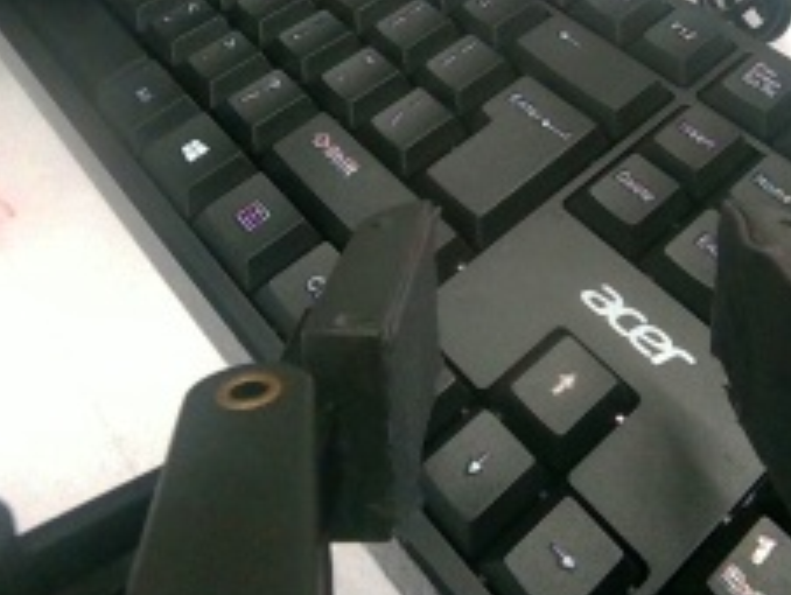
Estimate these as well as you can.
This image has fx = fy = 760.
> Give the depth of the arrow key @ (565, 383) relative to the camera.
About 12.7 cm.
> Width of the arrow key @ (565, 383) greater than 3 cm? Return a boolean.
False
